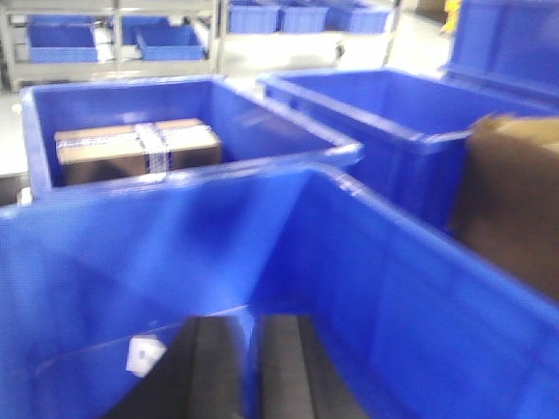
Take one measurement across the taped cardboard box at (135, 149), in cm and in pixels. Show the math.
True size ≈ 25.0 cm
Opposite edges: (58, 159), (218, 139)
Apparent size = sqrt((218 - 58)^2 + (159 - 139)^2) = 161 px
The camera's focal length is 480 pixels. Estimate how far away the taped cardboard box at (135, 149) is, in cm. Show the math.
Depth = focal length * true size / apparent size = 480 * 25.0 / 161 = 74.5 cm
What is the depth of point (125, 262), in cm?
44.4
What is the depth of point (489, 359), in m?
0.324
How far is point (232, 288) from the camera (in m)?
0.512
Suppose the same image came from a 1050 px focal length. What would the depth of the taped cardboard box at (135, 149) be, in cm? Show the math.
Depth = focal length * true size / apparent size = 1050 * 25.0 / 161 = 163.0 cm
